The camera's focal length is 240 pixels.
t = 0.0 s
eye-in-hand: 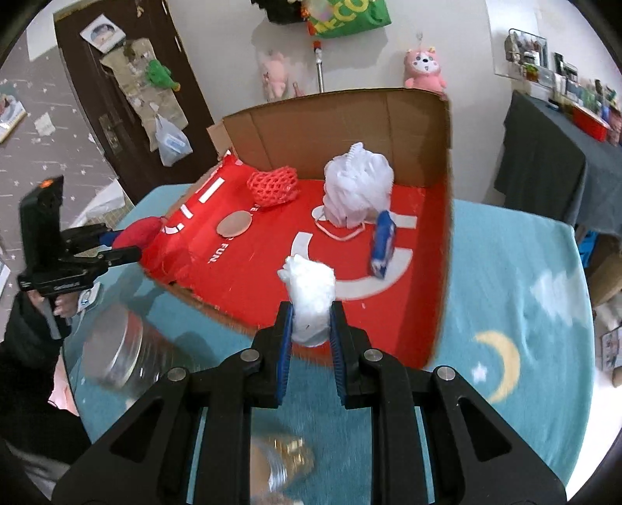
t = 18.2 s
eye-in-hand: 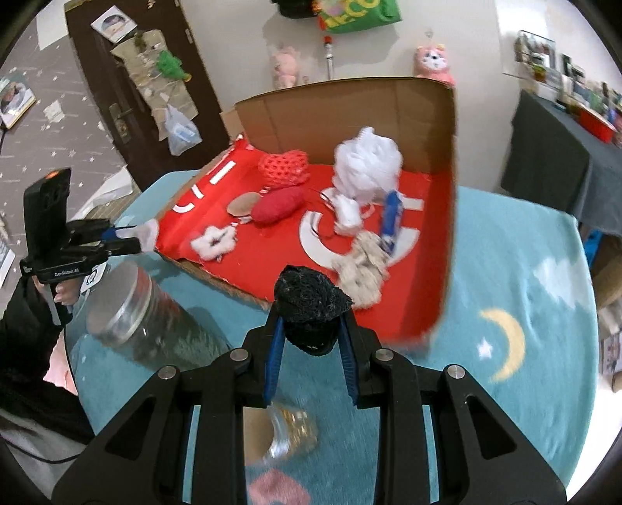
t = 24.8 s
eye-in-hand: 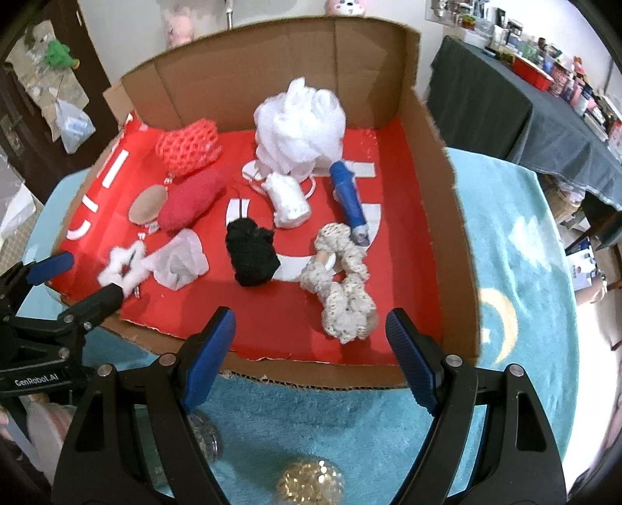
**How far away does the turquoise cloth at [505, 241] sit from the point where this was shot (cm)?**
Looking through the camera, the turquoise cloth at [505, 241] is about 17.7 centimetres away.

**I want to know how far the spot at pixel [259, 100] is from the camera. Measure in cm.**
The range from the camera to the spot at pixel [259, 100] is 23.7 centimetres.

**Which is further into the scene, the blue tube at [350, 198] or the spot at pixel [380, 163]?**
Comparing the blue tube at [350, 198] with the spot at pixel [380, 163], the object at greater depth is the spot at pixel [380, 163].

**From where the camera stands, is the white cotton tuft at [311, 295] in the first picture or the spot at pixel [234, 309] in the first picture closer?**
Between the spot at pixel [234, 309] in the first picture and the white cotton tuft at [311, 295] in the first picture, the nearer to the camera turns out to be the white cotton tuft at [311, 295] in the first picture.

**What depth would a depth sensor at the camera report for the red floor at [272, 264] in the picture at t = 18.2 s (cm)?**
Along the camera's viewing axis, the red floor at [272, 264] in the picture at t = 18.2 s is 25.7 centimetres out.

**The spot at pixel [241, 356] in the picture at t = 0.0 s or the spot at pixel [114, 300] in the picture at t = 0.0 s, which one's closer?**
The spot at pixel [114, 300] in the picture at t = 0.0 s and the spot at pixel [241, 356] in the picture at t = 0.0 s differ in depth, and the closer of them is the spot at pixel [241, 356] in the picture at t = 0.0 s.

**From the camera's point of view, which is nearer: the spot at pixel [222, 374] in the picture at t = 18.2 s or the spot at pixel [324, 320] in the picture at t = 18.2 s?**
Between the spot at pixel [222, 374] in the picture at t = 18.2 s and the spot at pixel [324, 320] in the picture at t = 18.2 s, the one that comes first in depth is the spot at pixel [222, 374] in the picture at t = 18.2 s.

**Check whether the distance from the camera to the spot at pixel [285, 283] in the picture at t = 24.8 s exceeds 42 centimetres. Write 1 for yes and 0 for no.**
0

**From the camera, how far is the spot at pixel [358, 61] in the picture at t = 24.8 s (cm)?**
The spot at pixel [358, 61] in the picture at t = 24.8 s is at a depth of 18.2 centimetres.

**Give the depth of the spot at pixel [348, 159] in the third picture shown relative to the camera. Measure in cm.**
Seen from the camera, the spot at pixel [348, 159] in the third picture shown lies at a depth of 23.4 centimetres.

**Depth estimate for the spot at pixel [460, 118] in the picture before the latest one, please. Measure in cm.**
The depth of the spot at pixel [460, 118] in the picture before the latest one is 84.3 centimetres.

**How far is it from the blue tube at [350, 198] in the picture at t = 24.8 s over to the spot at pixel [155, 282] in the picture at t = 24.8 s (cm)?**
In the real scene, the blue tube at [350, 198] in the picture at t = 24.8 s and the spot at pixel [155, 282] in the picture at t = 24.8 s are separated by 18.2 centimetres, point to point.

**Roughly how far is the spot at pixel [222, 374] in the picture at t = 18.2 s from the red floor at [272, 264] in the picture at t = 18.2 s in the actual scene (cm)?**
The distance of the spot at pixel [222, 374] in the picture at t = 18.2 s from the red floor at [272, 264] in the picture at t = 18.2 s is about 19.3 centimetres.

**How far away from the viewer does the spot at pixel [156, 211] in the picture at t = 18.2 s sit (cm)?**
The z-distance from the camera to the spot at pixel [156, 211] in the picture at t = 18.2 s is 46.7 centimetres.

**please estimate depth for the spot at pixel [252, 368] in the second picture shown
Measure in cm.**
The spot at pixel [252, 368] in the second picture shown lies at roughly 7.4 centimetres from the camera.

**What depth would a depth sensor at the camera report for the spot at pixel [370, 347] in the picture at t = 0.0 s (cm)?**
Measured from the camera, the spot at pixel [370, 347] in the picture at t = 0.0 s is 8.4 centimetres away.

